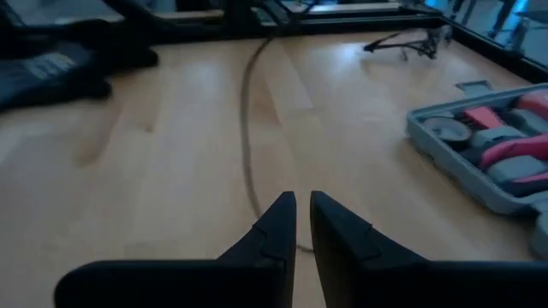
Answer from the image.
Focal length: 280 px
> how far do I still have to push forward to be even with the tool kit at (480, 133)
0.143m.
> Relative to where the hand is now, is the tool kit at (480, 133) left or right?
Right.
